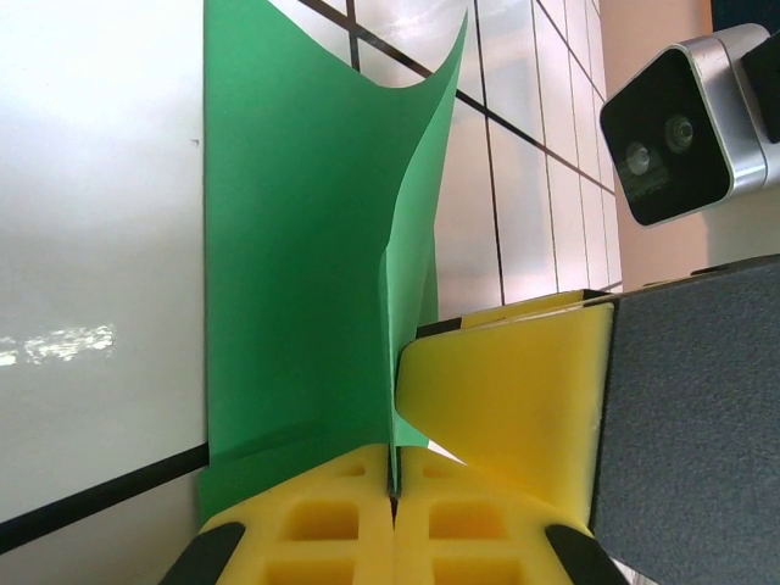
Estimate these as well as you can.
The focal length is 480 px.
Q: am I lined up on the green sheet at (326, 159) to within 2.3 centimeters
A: No.
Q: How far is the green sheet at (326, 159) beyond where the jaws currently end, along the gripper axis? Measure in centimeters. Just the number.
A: 5.1
